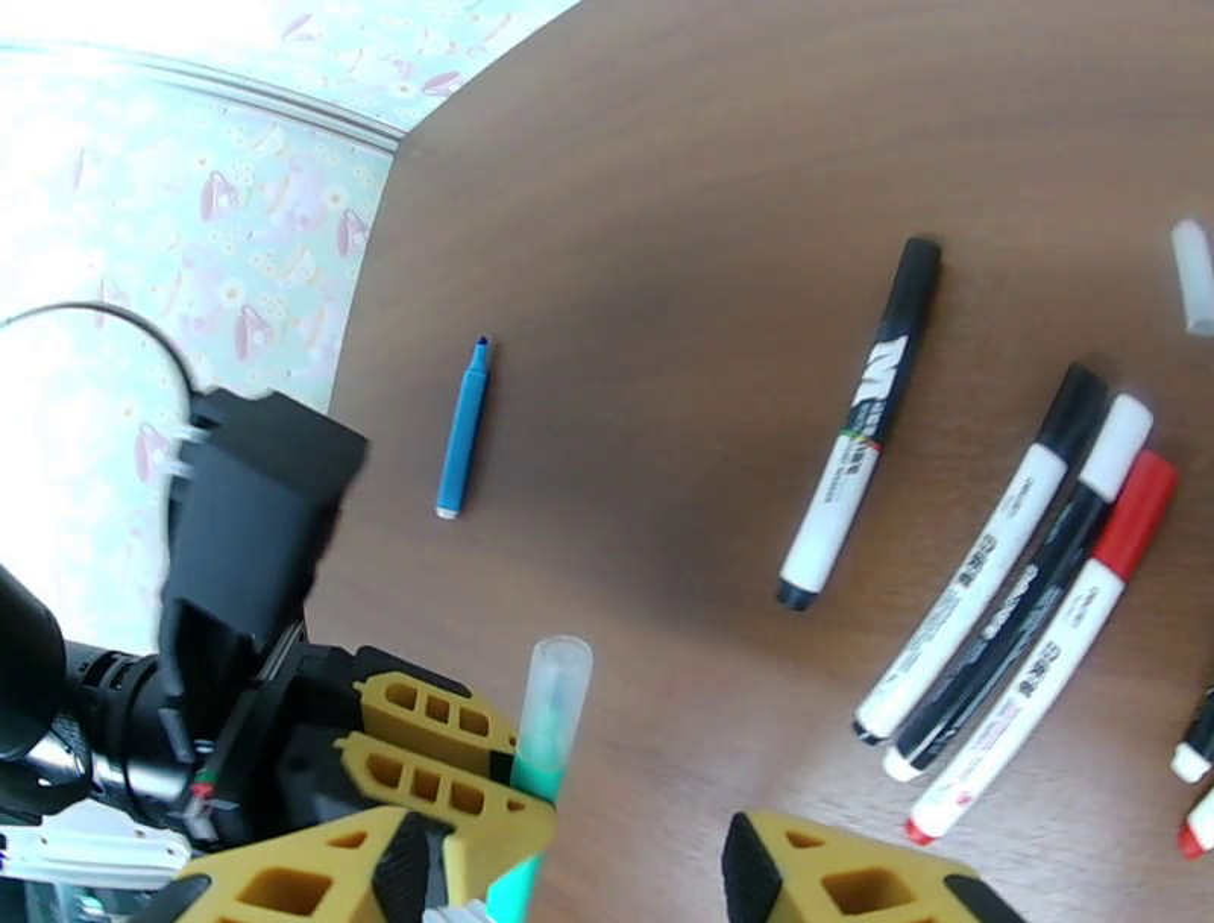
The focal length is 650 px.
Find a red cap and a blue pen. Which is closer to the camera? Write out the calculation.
Red cap: at (1123, 539), depth ≈ 13.3 cm
Blue pen: at (462, 441), depth ≈ 41.0 cm
Compare the depths: 13.3 < 41.0
Answer: red cap
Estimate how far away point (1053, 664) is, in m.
0.144
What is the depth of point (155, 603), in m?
0.609
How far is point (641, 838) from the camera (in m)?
0.270
